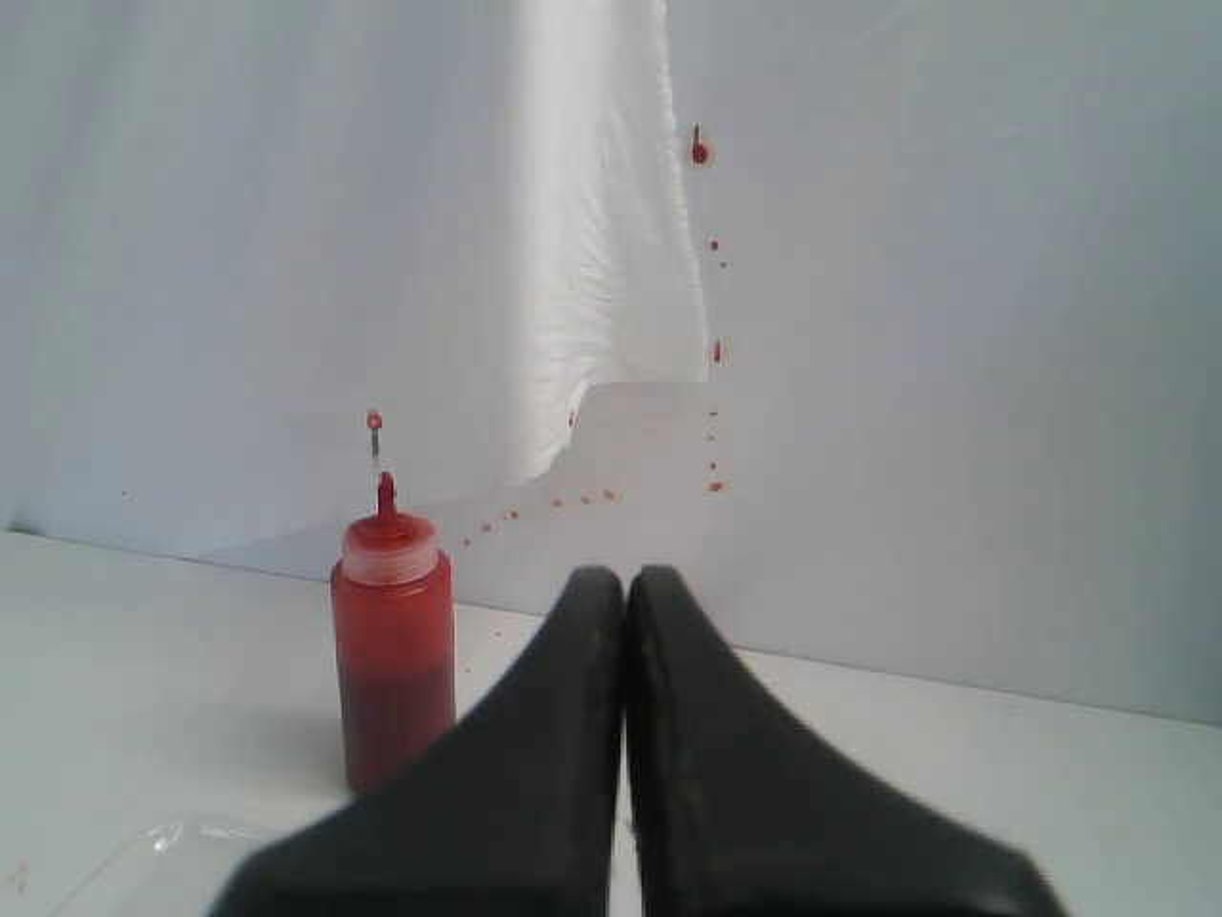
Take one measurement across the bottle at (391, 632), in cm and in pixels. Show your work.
Real size ≈ 6.7 cm
Opposite edges: (336, 634), (452, 630)
Size in pixels = √((452 - 336)² + (634 - 630)²) = 116 px
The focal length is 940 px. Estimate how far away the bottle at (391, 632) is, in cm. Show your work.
Depth = focal length × real size / size in pixels = 940 × 6.7 / 116 = 54.3 cm
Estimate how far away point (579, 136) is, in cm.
58.1
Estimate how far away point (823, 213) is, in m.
0.60
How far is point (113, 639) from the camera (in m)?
0.74
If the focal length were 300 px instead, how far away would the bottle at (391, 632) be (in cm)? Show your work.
Depth = focal length × real size / size in pixels = 300 × 6.7 / 116 = 17.3 cm
